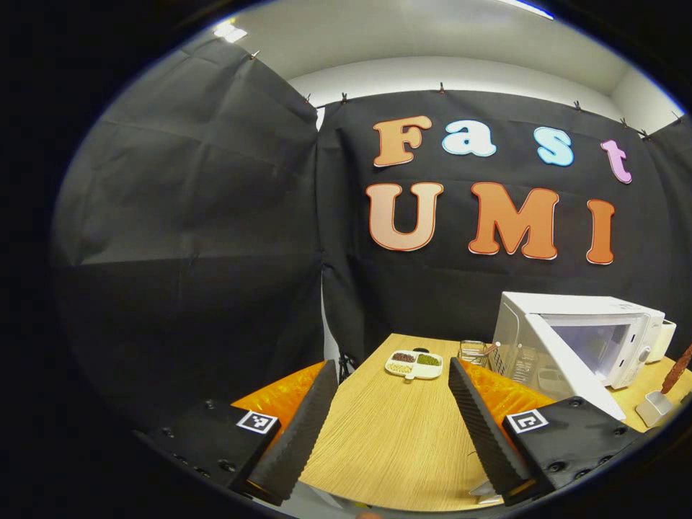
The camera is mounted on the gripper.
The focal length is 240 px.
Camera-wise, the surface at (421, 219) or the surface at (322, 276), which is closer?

the surface at (421, 219)

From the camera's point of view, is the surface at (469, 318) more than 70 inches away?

no

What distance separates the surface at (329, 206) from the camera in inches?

43.1 inches

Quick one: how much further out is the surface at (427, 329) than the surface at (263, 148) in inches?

5.3 inches

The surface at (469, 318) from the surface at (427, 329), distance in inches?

7.7 inches

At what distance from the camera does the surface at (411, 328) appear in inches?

37.5 inches

